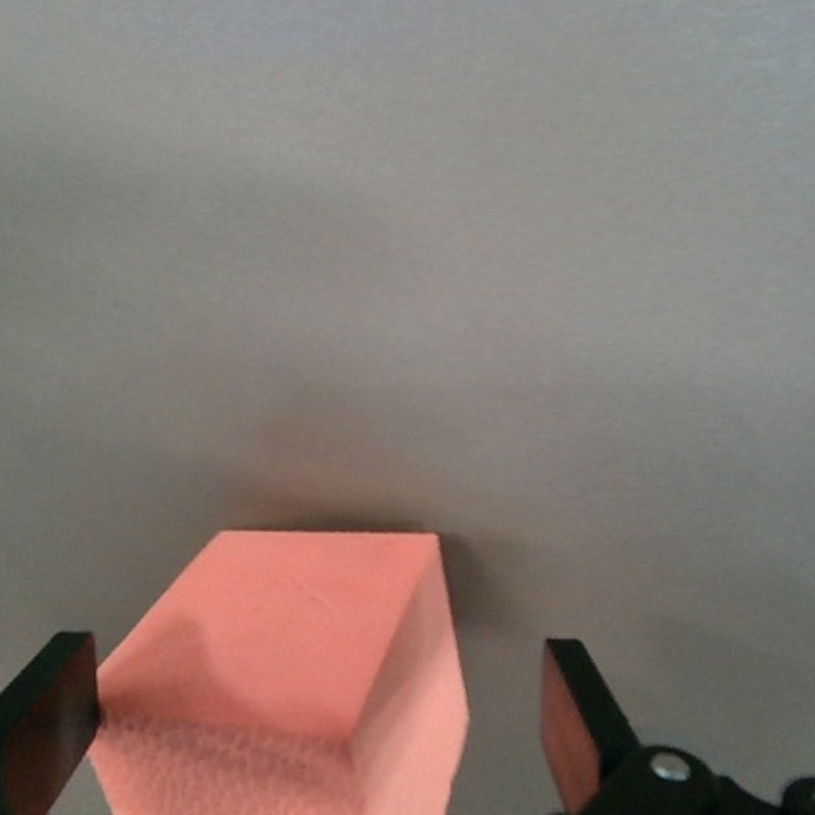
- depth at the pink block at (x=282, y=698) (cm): 13.9
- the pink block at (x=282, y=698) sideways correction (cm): 0.6 to the left
